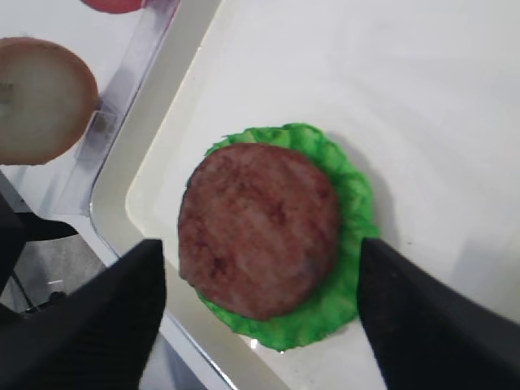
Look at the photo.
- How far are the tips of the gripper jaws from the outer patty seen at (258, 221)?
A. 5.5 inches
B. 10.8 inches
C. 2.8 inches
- C
